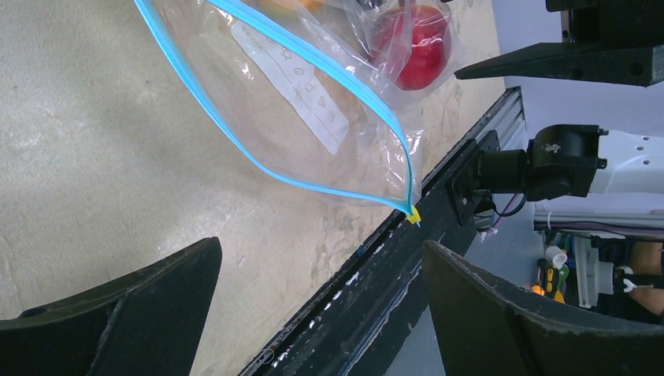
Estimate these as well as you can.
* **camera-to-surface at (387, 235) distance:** 349 millimeters
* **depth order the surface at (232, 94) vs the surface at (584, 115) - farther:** The surface at (584, 115)
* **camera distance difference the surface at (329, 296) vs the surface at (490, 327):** 205 millimeters
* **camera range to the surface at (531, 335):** 65 millimeters
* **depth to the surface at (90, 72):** 167 millimeters
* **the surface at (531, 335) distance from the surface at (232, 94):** 210 millimeters
